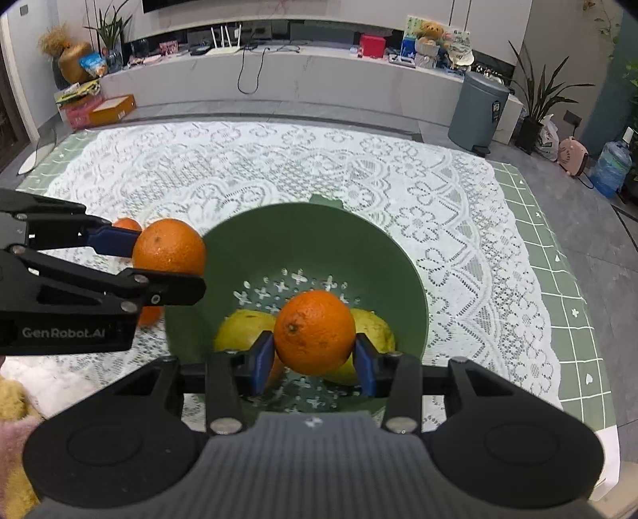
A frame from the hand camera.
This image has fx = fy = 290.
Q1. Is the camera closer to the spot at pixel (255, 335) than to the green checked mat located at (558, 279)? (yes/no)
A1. yes

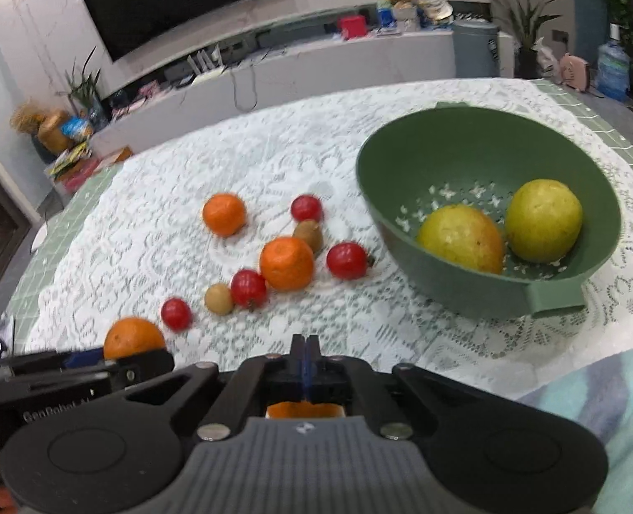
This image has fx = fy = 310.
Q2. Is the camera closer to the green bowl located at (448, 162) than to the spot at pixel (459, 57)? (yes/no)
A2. yes

